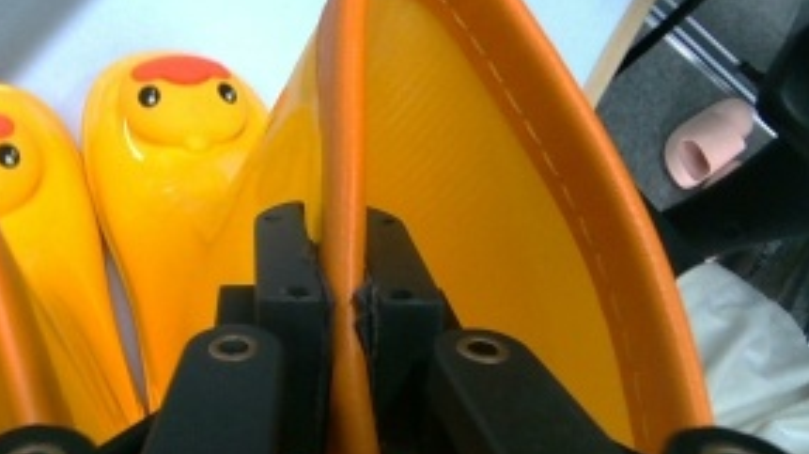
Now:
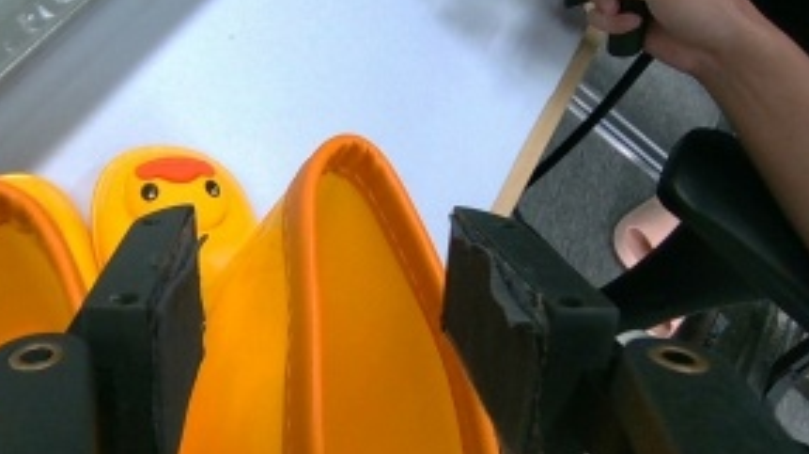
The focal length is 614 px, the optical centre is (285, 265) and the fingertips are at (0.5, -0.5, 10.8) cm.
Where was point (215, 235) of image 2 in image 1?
[234, 149]
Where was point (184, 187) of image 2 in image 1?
[192, 90]
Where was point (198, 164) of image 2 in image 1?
[209, 65]
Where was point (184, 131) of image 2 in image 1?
[191, 27]
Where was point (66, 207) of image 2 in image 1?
[49, 124]
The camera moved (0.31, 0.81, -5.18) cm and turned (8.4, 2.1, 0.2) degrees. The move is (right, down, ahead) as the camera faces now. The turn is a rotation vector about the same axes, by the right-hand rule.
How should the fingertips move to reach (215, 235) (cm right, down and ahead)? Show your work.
In image 1: (234, 149)
Lens distortion: small
Without the rotation = (234, 149) rotated by (-8.4, -2.1, -0.2) degrees = (212, 240)
Parallax in y = 240 − 235 = 5 px, too small to triangulate
Estimated depth ≈ 31.0 cm
Right of the camera = (x − centre x) × depth ÷ focal length = (215 − 285) × 31.0 ÷ 614 = -3.5 cm
Down from the camera = (y − centre y) × depth ÷ focal length = (235 − 265) × 31.0 ÷ 614 = -1.5 cm
Offset = (right, down, depth) − fingertips = (-3.5, -1.5, 31.0) − (0.5, -0.5, 10.8) = (-4.0, -1.0, 20.2) cm
Between the fingers? no
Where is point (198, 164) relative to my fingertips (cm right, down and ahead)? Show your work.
In image 1: (209, 65)
Lens distortion: small
Without the rotation = (209, 65) rotated by (-8.4, -2.1, -0.2) degrees = (189, 160)
Parallax in x = 189 − 198 = -9 px, too small to triangulate
Estimated depth ≈ 32.0 cm
Right of the camera = (x − centre x) × depth ÷ focal length = (198 − 285) × 32.0 ÷ 614 = -4.5 cm
Down from the camera = (y − centre y) × depth ÷ focal length = (164 − 265) × 32.0 ÷ 614 = -5.3 cm
Offset = (right, down, depth) − fingertips = (-4.5, -5.3, 32.0) − (0.5, -0.5, 10.8) = (-5.0, -4.8, 21.2) cm
Between the fingers? no
